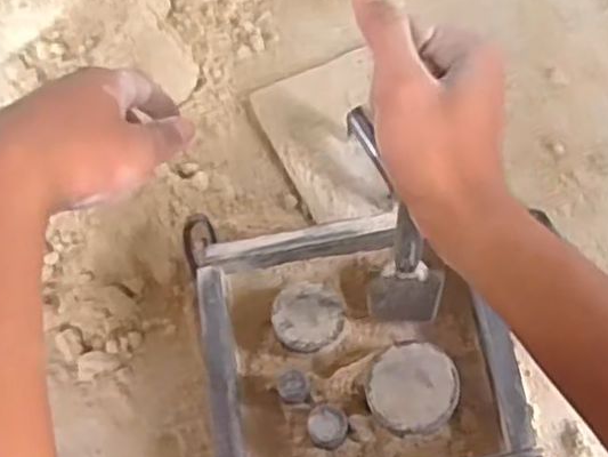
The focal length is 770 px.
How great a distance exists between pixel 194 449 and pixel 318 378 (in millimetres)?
172

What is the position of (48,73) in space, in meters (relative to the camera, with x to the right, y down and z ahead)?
(-0.269, -0.162, 0.848)

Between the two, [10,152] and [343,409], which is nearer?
[10,152]

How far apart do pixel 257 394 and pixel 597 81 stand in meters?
0.509

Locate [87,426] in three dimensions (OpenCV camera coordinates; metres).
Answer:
(-0.203, 0.186, 0.725)

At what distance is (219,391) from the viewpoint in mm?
609

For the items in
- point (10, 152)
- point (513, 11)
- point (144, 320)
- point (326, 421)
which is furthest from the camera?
point (513, 11)

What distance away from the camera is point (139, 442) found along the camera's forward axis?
2.345ft

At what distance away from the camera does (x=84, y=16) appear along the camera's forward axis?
0.842m

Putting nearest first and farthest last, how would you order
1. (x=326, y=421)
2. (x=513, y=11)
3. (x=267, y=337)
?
(x=326, y=421) < (x=267, y=337) < (x=513, y=11)

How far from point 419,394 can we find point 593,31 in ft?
1.659

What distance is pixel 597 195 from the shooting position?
779 mm

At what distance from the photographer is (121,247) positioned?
770mm

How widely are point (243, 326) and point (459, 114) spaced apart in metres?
0.363

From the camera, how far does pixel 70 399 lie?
0.732 metres

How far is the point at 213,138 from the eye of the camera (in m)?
0.826

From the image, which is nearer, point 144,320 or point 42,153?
point 42,153

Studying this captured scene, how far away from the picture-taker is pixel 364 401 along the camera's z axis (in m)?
0.609

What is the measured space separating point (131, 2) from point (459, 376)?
50.6cm

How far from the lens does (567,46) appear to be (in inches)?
33.85

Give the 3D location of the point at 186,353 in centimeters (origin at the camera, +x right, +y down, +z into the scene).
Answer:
(-11.3, 12.1, 74.7)

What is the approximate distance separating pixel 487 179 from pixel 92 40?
1.952ft

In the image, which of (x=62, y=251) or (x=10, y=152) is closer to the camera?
(x=10, y=152)
